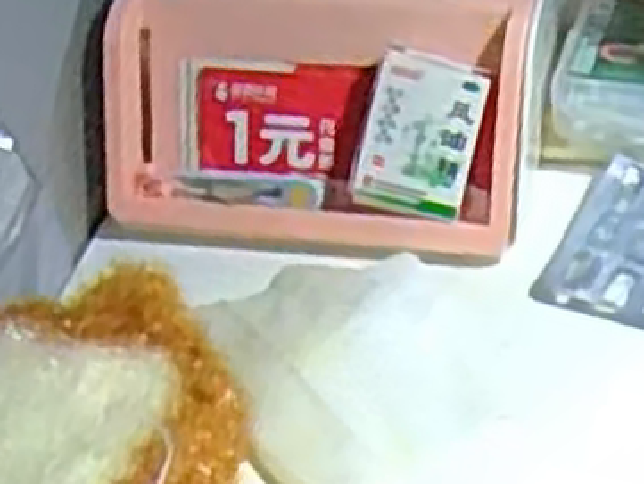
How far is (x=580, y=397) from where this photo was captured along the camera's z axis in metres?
0.451

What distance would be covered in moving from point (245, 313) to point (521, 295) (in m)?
0.103

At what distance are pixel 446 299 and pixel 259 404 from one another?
0.085 metres

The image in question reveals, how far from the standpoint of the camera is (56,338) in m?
0.438

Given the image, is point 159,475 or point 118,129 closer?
point 159,475

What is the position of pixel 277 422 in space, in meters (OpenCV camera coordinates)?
(-0.015, 0.059, 0.442)

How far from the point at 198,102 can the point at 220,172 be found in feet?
0.096

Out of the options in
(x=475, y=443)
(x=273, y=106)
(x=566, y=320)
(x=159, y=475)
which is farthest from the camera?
(x=273, y=106)

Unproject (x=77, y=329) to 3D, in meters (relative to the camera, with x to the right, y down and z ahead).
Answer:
(-0.079, 0.028, 0.439)

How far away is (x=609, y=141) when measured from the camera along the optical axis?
1.745 ft

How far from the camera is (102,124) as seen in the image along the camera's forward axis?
53.5 cm

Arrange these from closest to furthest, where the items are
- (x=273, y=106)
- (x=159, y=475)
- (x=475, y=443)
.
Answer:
(x=159, y=475) < (x=475, y=443) < (x=273, y=106)

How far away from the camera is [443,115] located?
496 millimetres

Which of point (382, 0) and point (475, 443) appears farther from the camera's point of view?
point (382, 0)

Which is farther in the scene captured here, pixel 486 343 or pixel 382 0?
pixel 382 0

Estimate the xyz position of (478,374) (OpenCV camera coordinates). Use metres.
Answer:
(0.054, 0.045, 0.455)

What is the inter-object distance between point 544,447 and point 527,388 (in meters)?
0.024

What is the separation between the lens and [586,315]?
0.485 m

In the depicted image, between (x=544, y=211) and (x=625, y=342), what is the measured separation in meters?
0.086

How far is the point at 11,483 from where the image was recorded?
0.392 meters

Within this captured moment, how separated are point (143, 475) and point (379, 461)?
0.082m

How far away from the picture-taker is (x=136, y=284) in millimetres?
446

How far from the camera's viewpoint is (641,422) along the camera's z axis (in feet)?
1.454
